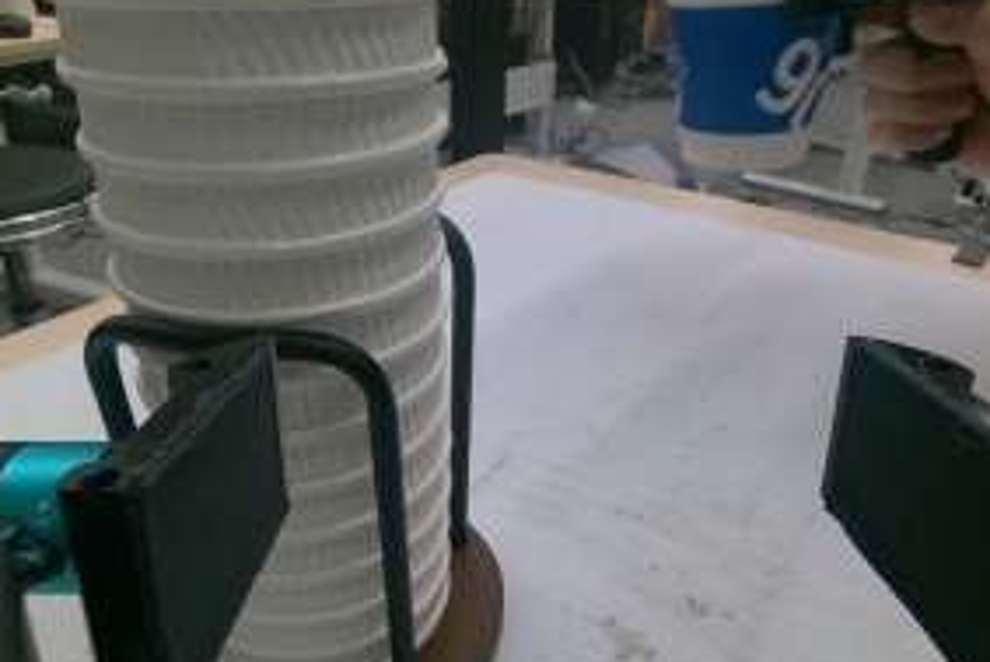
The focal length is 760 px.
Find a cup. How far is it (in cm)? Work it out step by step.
Pixel: (753, 50)
Edges: (684, 66), (831, 54)
Size in the image = √((831 - 684)² + (66 - 54)²) = 147 px
Real size ≈ 5.9 cm
Distance from the camera = focal length · real size / size in the image = 760 · 5.9 / 147 = 30.5 cm
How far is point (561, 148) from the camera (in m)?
3.092
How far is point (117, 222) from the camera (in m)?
0.152
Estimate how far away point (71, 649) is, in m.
0.239
